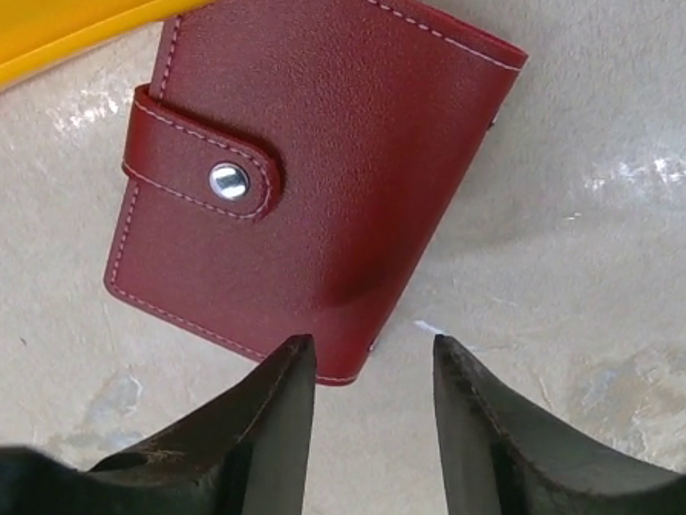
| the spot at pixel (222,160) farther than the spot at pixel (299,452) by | 2.2 cm |
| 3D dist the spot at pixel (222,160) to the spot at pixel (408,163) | 4.3 cm |
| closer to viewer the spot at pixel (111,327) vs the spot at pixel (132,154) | the spot at pixel (132,154) |
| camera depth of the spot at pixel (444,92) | 13.1 cm |
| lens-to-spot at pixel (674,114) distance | 14.3 cm |
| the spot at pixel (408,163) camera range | 14.1 cm |
